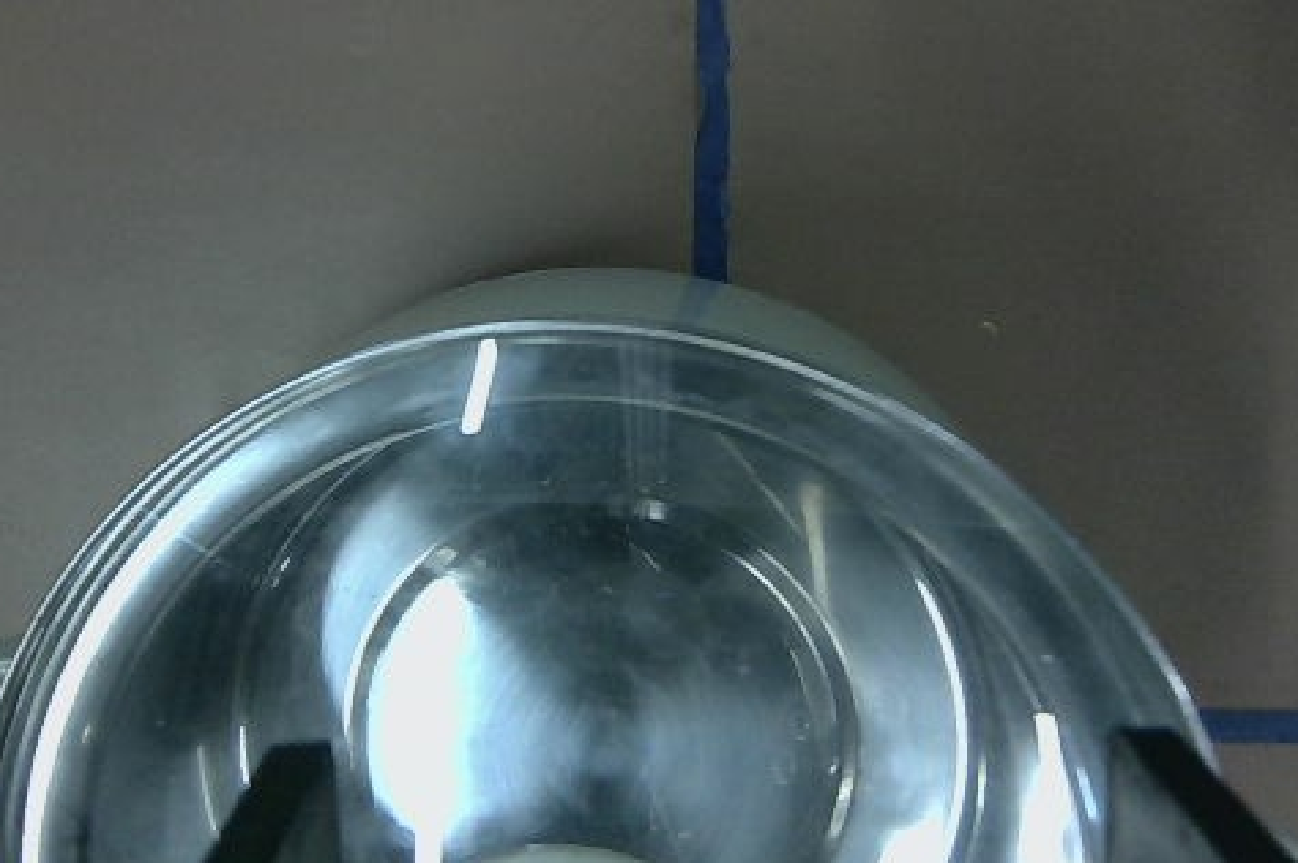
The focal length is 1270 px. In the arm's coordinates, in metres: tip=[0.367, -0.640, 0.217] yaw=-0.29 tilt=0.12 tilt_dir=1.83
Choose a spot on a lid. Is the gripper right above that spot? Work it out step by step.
Lid: at (561, 665)
Going straight down, the gripper lands at: (709, 521)
Offset right in the image ≈ -0.040 m
Offset up in the image ≈ -0.040 m
Image right, in the arm's axes = (cos(yaw), sin(yaw)) = (cos(-0.29), sin(-0.29)) = (0.958, -0.286)
Image up, in the arm's axes = (-sin(yaw), cos(yaw)) = (0.286, 0.958)
Move = offset right × image right + offset up × image up = -0.040 × (0.958, -0.286) + (-0.040) × (0.286, 0.958) = (-0.050, -0.027) m
Target = tip + move = (0.367, -0.640) + (-0.050, -0.027) = (0.317, -0.667) m
Length of the move = √((-0.050)² + (-0.027)²) = 0.057 m
Lined up (within 0.02 m)? 0.057 ≥ 0.02, so no
